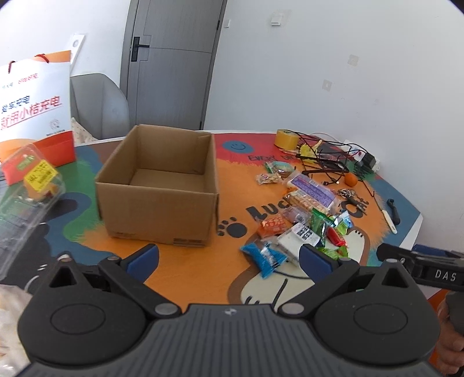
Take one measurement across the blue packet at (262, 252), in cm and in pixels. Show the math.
True span: about 4.6 cm
Opposite edges: (255, 242), (275, 268)
Span in pixels = sqrt((275 - 255)^2 + (268 - 242)^2) = 33 px
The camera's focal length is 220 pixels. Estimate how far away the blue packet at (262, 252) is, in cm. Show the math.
Depth = focal length * true span / span in pixels = 220 * 4.6 / 33 = 30.7 cm
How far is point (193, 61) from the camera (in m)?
1.712
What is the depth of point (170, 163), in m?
0.422
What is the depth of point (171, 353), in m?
0.040
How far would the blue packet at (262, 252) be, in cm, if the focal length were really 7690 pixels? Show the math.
Depth = focal length * true span / span in pixels = 7690 * 4.6 / 33 = 1071.9 cm
